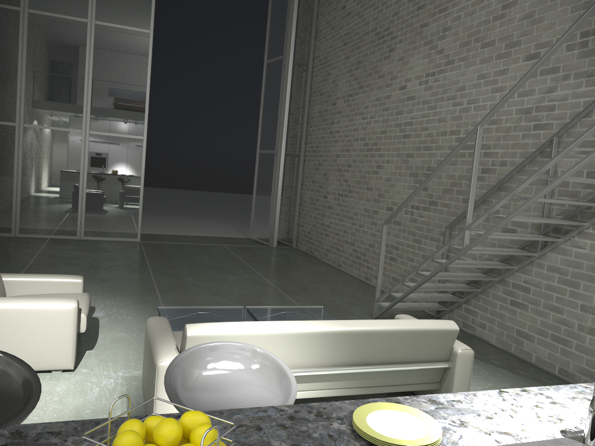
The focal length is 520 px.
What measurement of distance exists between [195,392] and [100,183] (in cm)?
868

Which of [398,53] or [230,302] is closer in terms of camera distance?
[230,302]

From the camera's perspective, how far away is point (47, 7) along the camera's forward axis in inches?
356

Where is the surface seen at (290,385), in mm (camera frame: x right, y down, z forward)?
(-23, 571, 1806)

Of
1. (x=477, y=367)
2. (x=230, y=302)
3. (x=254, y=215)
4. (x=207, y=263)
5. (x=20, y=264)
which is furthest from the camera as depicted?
(x=254, y=215)

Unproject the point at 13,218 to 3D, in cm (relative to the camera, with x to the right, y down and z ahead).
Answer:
(-510, -8, 925)

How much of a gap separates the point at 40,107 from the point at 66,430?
9.36m

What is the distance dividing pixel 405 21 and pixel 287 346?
19.3 ft

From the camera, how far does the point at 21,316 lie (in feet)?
11.8

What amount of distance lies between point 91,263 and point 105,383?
4.38m

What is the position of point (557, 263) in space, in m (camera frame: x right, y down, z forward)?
(2.37, 0.37, 4.69)

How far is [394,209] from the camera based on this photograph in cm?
743

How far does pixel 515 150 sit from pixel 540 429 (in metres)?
4.39

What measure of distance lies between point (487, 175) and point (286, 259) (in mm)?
4730

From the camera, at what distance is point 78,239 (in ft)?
31.7

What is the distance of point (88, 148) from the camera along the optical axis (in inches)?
376

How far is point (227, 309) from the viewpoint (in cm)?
489

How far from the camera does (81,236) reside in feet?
31.7

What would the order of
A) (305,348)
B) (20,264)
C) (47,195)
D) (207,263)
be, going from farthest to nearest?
(47,195), (207,263), (20,264), (305,348)

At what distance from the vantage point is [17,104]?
9055 mm

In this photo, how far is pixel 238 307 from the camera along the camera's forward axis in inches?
196

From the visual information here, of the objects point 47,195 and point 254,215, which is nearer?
point 47,195

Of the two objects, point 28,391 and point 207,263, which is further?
point 207,263
